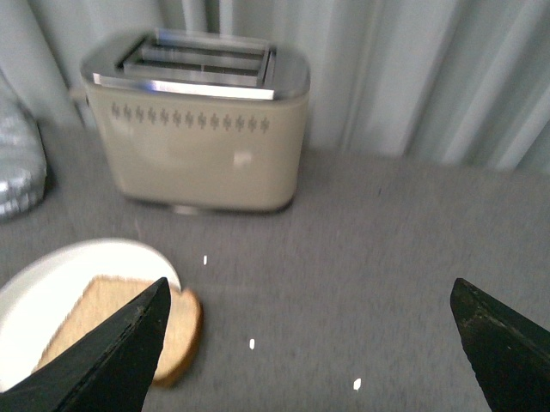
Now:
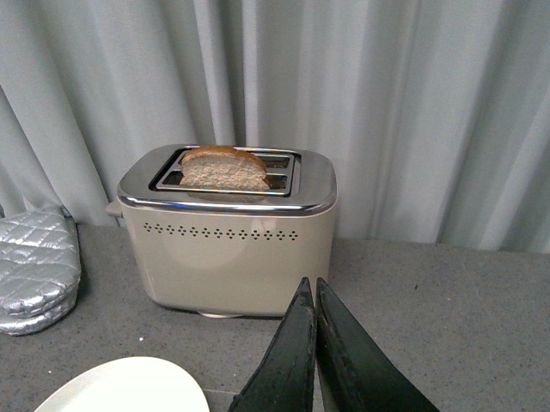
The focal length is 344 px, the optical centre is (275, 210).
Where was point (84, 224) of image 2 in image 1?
[46, 121]
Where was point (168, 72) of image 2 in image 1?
out of view
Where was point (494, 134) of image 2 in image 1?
[471, 43]
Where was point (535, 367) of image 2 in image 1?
[474, 257]
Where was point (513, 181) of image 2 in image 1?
[482, 94]
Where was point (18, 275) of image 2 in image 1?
out of view
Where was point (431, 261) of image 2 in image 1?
[396, 170]
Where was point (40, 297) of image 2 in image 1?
[5, 182]
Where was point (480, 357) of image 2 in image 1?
[429, 249]
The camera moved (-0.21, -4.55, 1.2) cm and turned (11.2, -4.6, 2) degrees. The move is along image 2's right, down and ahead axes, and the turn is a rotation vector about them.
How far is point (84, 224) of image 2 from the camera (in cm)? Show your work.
Same point in image 1: (46, 121)
Lens distortion: small
Corrected for the turn = (46, 121) rotated by (-11.2, 4.6, -2) degrees = (88, 200)
Parallax in y = 200 - 224 = -24 px
Pixels from centre = 200 - 210 = -10 px
Depth = (focal length × move down - pixels from centre × move ahead) / parallax = (344 × (-4.55) - (-10) × 1.2) / (-24) = (-1565.2 - (-12)) / (-24) = -1553.2 / (-24) = 64.7 cm
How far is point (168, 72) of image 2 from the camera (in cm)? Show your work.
Same point in image 1: out of view, so can't triangulate
Depth ≈ 47.2 cm
